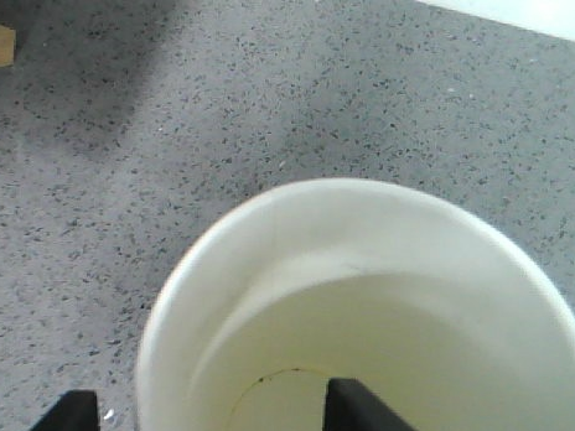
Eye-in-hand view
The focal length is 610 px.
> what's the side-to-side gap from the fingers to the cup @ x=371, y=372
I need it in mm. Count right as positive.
53
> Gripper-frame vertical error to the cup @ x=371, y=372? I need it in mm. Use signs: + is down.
30
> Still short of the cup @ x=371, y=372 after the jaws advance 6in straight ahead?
Nope.
